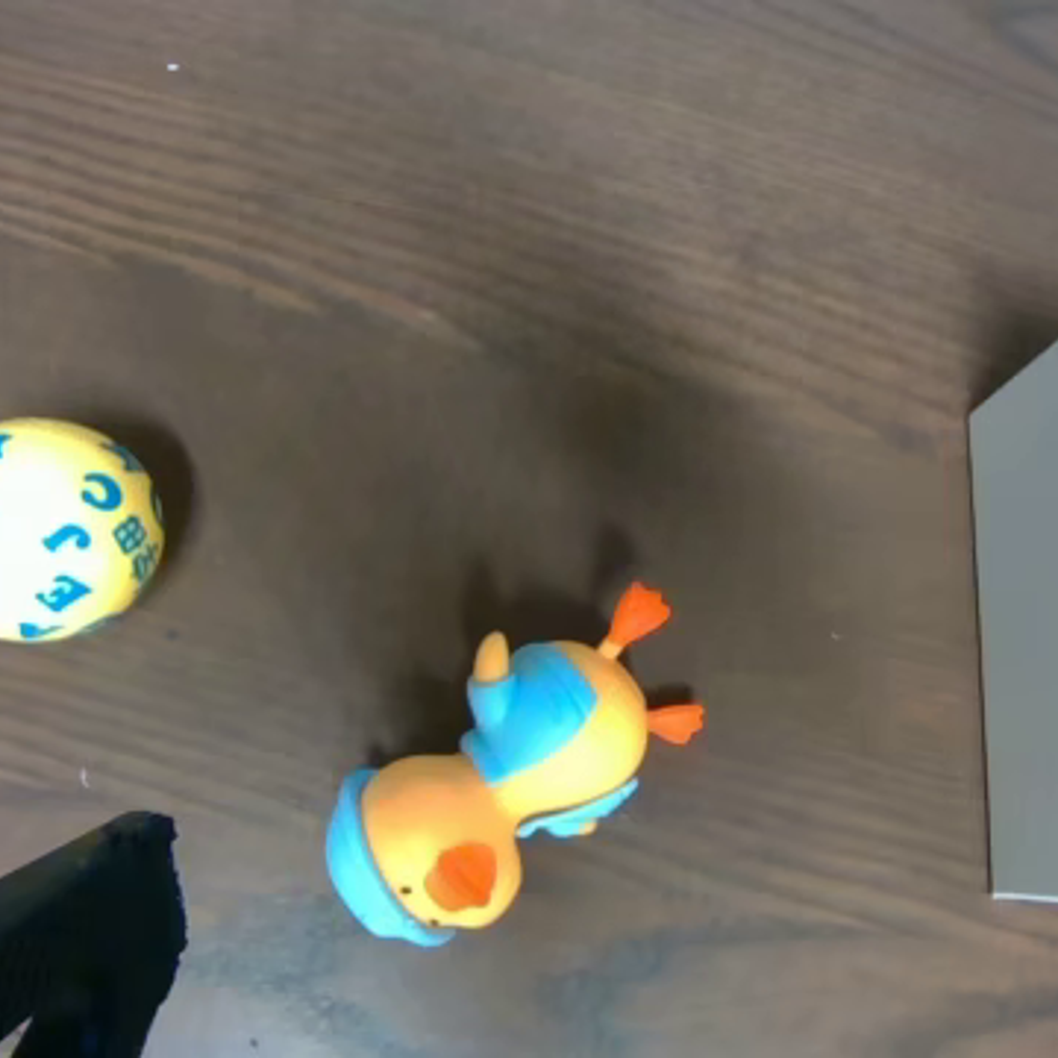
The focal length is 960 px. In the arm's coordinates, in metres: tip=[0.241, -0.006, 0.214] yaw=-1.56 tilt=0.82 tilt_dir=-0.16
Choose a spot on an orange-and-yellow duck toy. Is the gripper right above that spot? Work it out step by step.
Orange-and-yellow duck toy: pixel (433, 812)
Where the gripper would land: (496, 872)
Gap right in the picture ≈ -0.018 m
Gap up in the picture ≈ 0.015 m
Picture right, in the arm's axes = (cos(yaw), sin(yaw)) = (cos(-1.56), sin(-1.56)) = (0.011, -1.000)
Picture up, in the arm's axes = (-sin(yaw), cos(yaw)) = (1.000, 0.011)
Move = gap right × picture right + gap up × picture up = -0.018 × (0.011, -1.000) + 0.015 × (1.000, 0.011) = (0.015, 0.018) m
Goal = tip + move = (0.241, -0.006) + (0.015, 0.018) = (0.256, 0.012) m
Distance to move = √(0.015² + 0.018²) = 0.023 m
Lined up (within 0.02 m)? 0.023 ≥ 0.02, so no
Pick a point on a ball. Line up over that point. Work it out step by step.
Ball: pixel (30, 533)
Where the gripper would land: (496, 872)
Gap right in the picture ≈ -0.130 m
Gap up in the picture ≈ 0.082 m
Picture right, in the arm's axes = (cos(yaw), sin(yaw)) = (cos(-1.56), sin(-1.56)) = (0.011, -1.000)
Picture up, in the arm's axes = (-sin(yaw), cos(yaw)) = (1.000, 0.011)
Move = gap right × picture right + gap up × picture up = -0.130 × (0.011, -1.000) + 0.082 × (1.000, 0.011) = (0.081, 0.131) m
Goal = tip + move = (0.241, -0.006) + (0.081, 0.131) = (0.322, 0.125) m
Distance to move = √(0.081² + 0.131²) = 0.154 m
Already lined up (within 0.02 m)? 0.154 ≥ 0.02, so no
